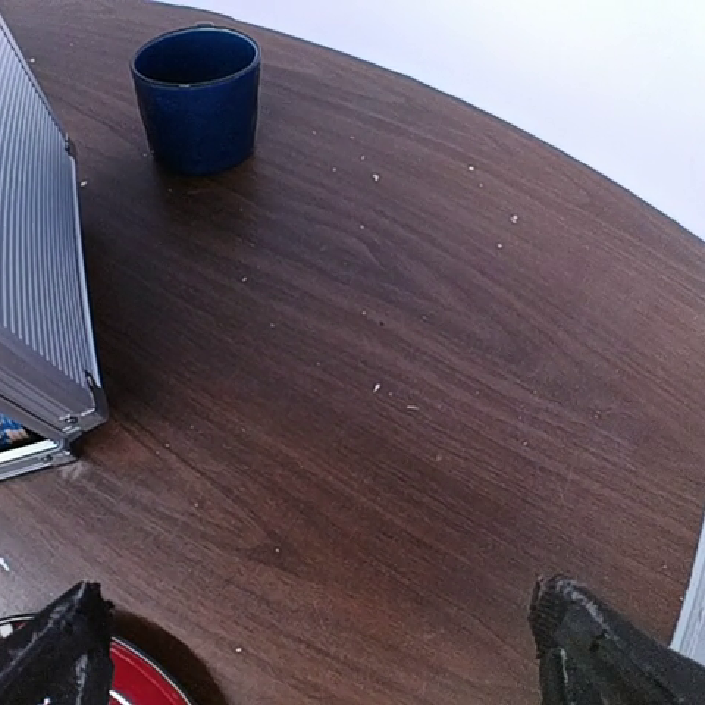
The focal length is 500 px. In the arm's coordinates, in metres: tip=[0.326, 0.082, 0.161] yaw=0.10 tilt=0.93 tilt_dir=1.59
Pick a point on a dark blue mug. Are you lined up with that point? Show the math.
Dark blue mug: at (172, 65)
Where the gripper would land if lowered straight down: (294, 611)
Gap right in the image ≈ -0.099 m
Gap up in the image ≈ 0.347 m
Image right, in the arm's axes = (cos(yaw), sin(yaw)) = (cos(0.10), sin(0.10)) = (0.995, 0.100)
Image up, in the arm's axes = (-sin(yaw), cos(yaw)) = (-0.100, 0.995)
Move = gap right · image right + gap up · image up = -0.099 · (0.995, 0.100) + 0.347 · (-0.100, 0.995) = (-0.133, 0.335) m
Goal = tip + move = (0.326, 0.082) + (-0.133, 0.335) = (0.193, 0.417) m
Distance to move = √((-0.133)² + 0.335²) = 0.360 m
Lined up (within 0.02 m)? 0.360 ≥ 0.02, so no
